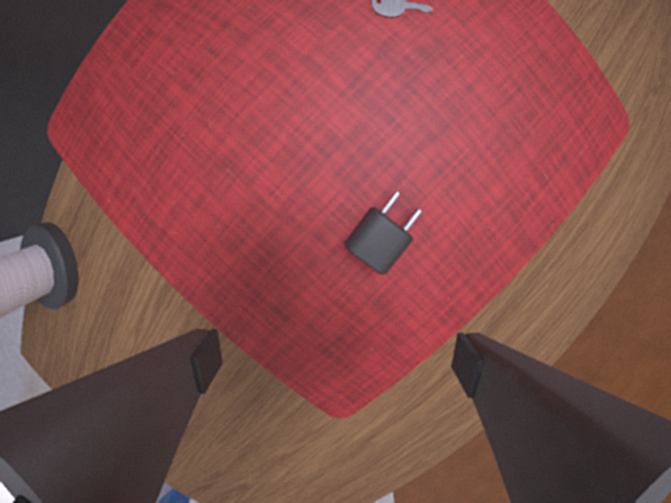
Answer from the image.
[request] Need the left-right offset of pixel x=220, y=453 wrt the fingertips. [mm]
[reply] Looks like 130 mm left.
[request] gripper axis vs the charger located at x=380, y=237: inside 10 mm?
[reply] No.
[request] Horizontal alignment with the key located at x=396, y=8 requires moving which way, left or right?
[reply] I'd say right.
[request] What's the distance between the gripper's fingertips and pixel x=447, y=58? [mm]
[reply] I'd put it at 211 mm.
